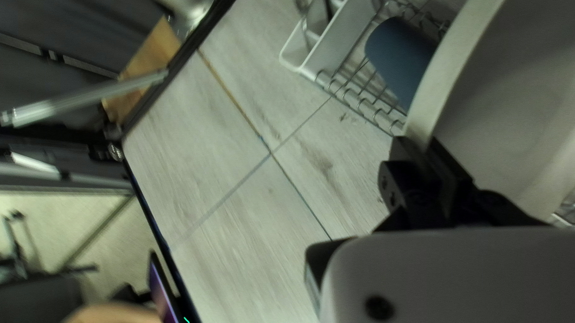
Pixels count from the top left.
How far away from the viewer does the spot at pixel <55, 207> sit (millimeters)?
2470
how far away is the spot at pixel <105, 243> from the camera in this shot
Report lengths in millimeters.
2253
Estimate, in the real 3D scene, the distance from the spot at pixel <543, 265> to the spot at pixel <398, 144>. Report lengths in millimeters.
81
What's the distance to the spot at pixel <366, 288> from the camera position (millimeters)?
71
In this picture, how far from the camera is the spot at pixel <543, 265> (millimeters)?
74
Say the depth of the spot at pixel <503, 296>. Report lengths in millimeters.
67
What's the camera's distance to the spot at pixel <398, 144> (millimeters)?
148
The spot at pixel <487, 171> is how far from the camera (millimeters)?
203
